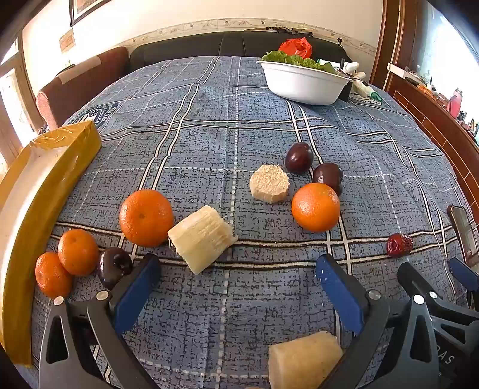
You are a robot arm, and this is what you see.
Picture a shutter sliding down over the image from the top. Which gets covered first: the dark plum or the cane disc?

the cane disc

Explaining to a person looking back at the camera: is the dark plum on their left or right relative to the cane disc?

right

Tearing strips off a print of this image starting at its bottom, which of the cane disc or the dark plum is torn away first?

the dark plum

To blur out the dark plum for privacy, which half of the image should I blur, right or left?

left

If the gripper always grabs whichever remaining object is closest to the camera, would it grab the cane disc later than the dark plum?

yes

